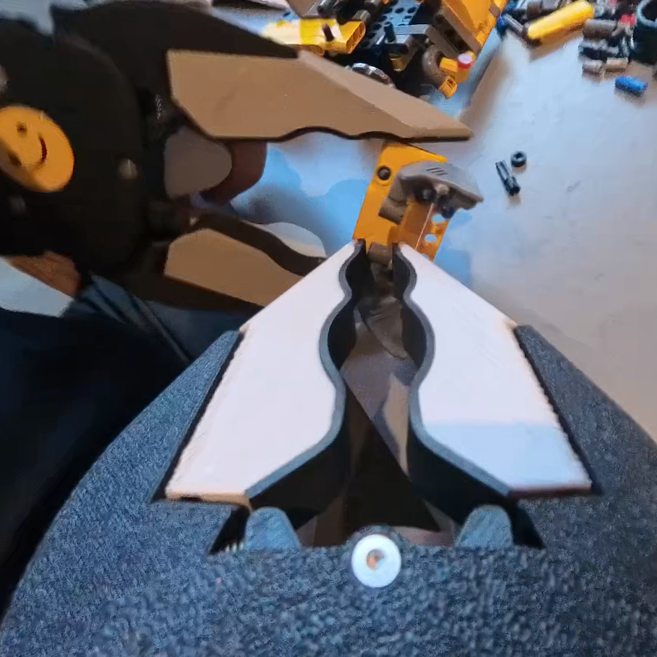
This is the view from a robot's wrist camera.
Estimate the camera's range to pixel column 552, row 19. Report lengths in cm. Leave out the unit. 21.2
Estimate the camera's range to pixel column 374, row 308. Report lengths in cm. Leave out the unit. 15.0
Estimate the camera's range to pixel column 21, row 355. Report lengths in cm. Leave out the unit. 23.5
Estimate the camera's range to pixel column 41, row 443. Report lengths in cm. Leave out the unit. 21.0
